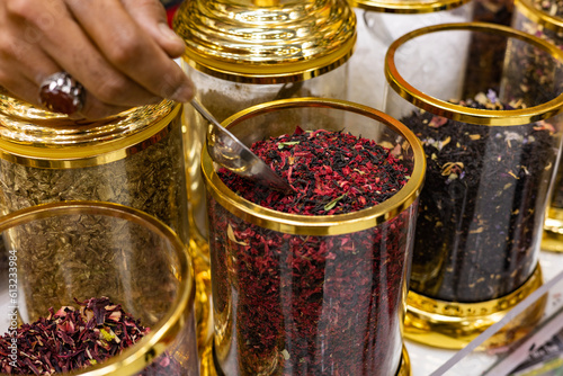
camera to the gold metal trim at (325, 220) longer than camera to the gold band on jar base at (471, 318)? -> nope
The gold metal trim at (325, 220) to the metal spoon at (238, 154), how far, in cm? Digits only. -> 5.8
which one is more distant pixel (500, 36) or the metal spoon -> pixel (500, 36)
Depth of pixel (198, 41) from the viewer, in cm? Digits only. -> 56.1
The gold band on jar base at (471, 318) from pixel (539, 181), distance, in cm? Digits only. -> 9.4
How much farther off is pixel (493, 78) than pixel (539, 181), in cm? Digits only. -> 10.5
